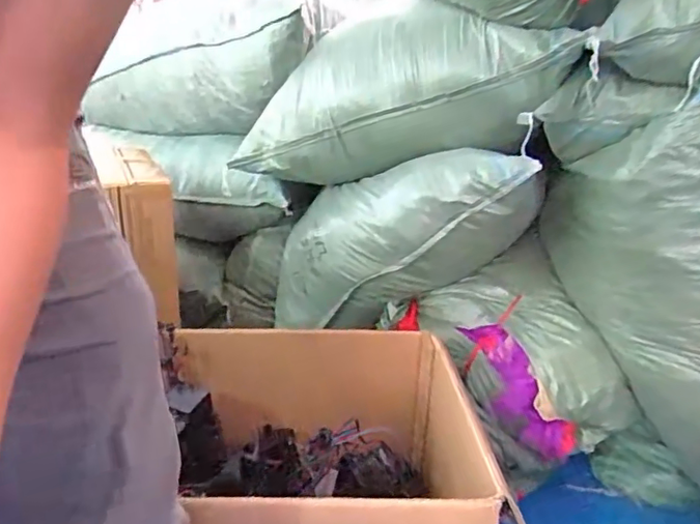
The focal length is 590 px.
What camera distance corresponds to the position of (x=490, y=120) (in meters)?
1.00

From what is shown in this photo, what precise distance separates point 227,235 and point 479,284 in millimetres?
699

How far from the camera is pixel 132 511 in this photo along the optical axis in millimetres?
457

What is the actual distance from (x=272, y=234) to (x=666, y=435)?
0.94 meters

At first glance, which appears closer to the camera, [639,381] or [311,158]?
[639,381]

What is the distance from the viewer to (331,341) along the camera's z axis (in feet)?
3.62

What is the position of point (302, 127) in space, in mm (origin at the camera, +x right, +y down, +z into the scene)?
(-97, -274, 1202)

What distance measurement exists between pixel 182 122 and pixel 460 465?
3.647 ft

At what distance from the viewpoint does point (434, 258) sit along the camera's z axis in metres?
1.11

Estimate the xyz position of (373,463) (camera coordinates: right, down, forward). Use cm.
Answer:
(3.6, 30.6, 89.0)

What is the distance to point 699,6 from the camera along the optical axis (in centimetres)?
84.8

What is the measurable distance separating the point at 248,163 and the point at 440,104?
43.1cm

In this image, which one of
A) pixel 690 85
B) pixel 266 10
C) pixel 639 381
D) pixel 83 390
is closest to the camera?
pixel 83 390

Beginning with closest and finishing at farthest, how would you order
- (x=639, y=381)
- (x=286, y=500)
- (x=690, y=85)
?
1. (x=286, y=500)
2. (x=690, y=85)
3. (x=639, y=381)

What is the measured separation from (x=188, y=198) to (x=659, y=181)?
3.446 ft

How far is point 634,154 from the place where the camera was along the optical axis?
889 mm

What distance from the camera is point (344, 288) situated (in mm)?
1132

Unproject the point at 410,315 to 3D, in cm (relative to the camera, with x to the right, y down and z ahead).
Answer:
(11.9, 10.6, 116.0)

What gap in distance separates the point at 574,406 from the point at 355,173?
609 mm

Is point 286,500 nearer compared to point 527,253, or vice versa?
point 286,500

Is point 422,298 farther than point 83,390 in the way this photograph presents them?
Yes

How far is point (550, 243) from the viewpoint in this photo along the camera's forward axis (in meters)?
1.14

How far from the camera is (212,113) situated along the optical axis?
1444 millimetres
